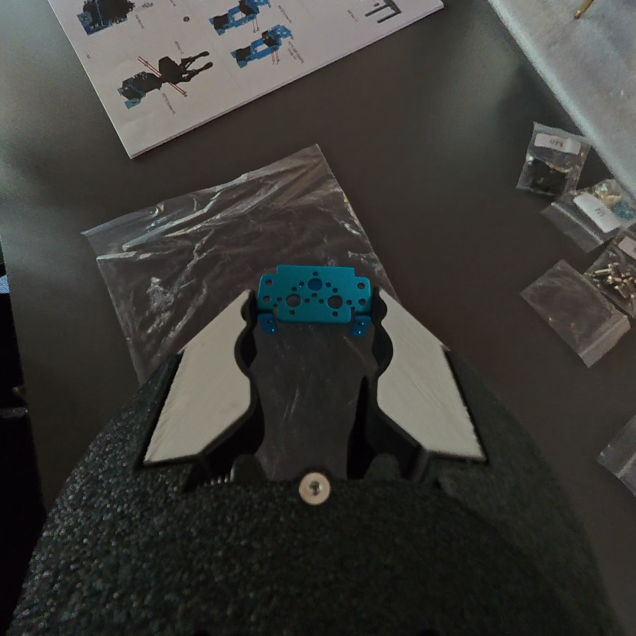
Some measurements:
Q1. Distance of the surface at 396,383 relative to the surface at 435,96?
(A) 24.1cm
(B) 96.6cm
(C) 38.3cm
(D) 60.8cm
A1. (A)

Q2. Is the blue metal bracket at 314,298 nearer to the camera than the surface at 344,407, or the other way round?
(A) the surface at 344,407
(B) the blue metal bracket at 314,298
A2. (B)

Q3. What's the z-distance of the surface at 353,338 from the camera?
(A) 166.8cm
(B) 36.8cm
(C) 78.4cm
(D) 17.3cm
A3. (D)

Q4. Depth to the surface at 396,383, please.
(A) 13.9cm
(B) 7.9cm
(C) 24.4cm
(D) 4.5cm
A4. (B)

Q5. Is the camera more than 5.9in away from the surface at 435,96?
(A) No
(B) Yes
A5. (B)

